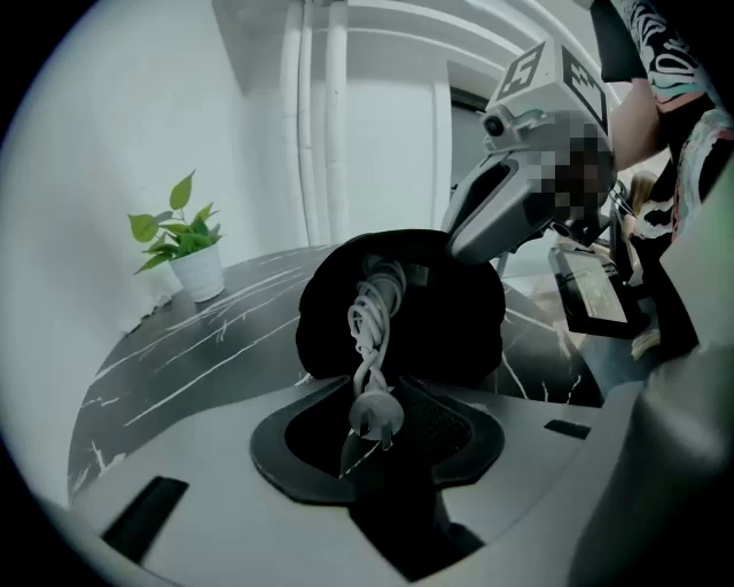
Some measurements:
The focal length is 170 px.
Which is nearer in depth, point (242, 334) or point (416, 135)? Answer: point (242, 334)
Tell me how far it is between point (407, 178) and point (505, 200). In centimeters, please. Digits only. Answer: 95.1
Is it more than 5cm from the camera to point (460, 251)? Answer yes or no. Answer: yes
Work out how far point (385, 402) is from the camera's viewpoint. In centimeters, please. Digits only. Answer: 8.2
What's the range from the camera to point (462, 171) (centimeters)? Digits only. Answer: 124.4
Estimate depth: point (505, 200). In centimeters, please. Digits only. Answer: 8.0
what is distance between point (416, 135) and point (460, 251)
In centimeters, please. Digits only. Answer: 103.8
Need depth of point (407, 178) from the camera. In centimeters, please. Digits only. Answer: 83.1
